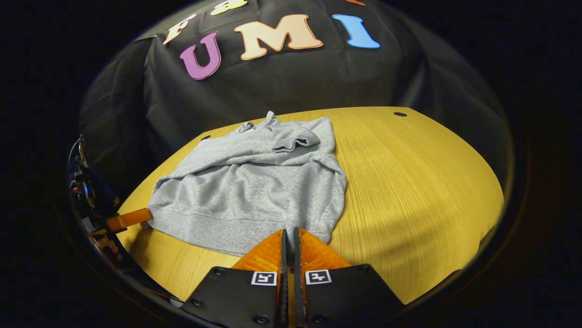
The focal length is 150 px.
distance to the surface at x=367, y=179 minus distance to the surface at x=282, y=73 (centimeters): -32.5
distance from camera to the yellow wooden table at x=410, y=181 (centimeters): 18.3
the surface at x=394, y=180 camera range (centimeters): 19.4
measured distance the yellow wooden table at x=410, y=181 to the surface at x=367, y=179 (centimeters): 7.9
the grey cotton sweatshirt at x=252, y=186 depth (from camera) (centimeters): 23.1
